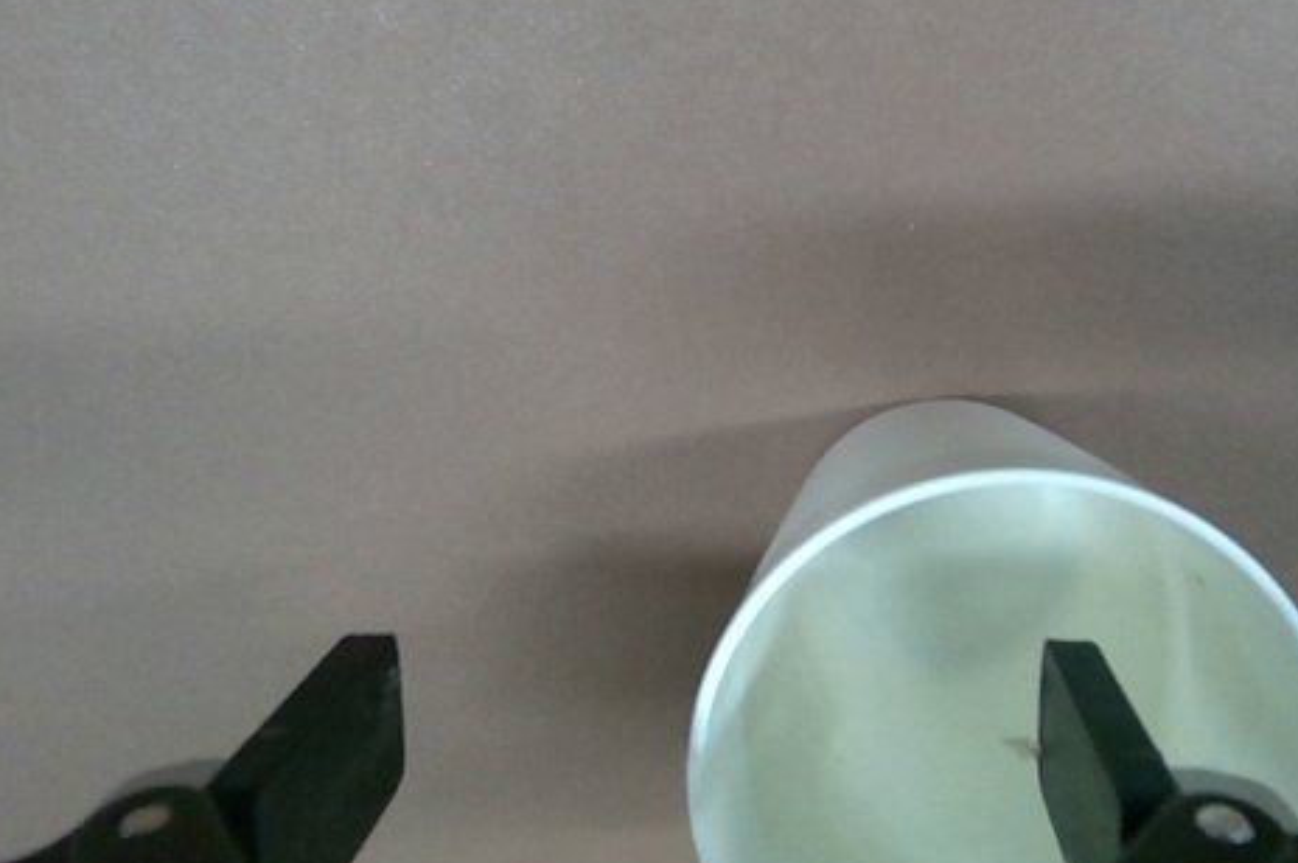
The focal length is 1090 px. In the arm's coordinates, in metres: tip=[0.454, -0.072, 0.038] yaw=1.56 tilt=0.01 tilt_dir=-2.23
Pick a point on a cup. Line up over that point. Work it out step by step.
Cup: at (864, 794)
Where the gripper would land: (720, 700)
Offset right in the image ≈ 0.022 m
Offset up in the image ≈ -0.019 m
Image right, in the arm's axes = (cos(yaw), sin(yaw)) = (cos(1.56), sin(1.56)) = (0.011, 1.000)
Image up, in the arm's axes = (-sin(yaw), cos(yaw)) = (-1.000, 0.011)
Move = offset right · image right + offset up · image up = 0.022 · (0.011, 1.000) + (-0.019) · (-1.000, 0.011) = (0.019, 0.022) m
Goal = tip + move = (0.454, -0.072) + (0.019, 0.022) = (0.473, -0.050) m
Distance to move = √(0.019² + 0.022²) = 0.029 m
Lined up before the move (within 0.02 m)? 0.029 ≥ 0.02, so no
